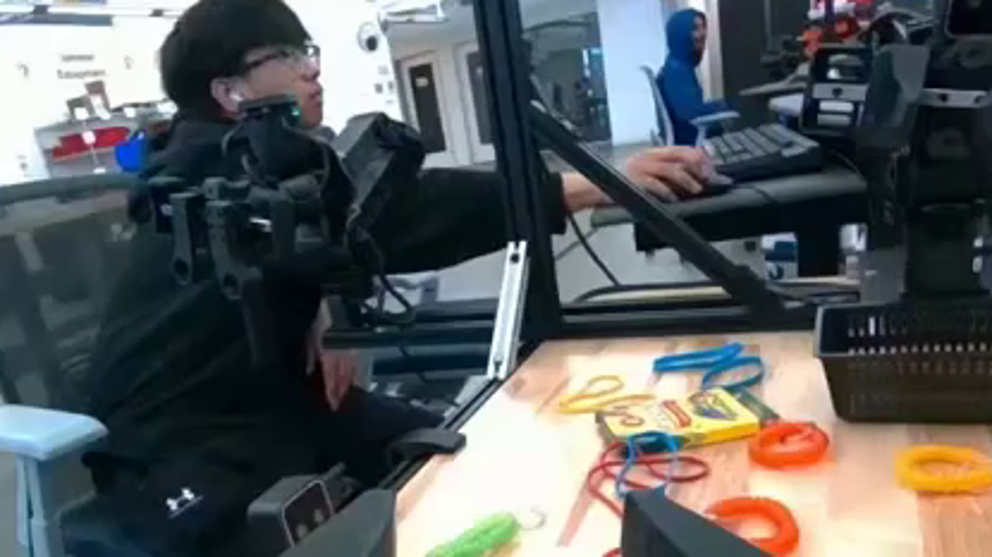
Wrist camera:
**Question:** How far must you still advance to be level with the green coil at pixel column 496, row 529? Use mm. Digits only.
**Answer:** 316

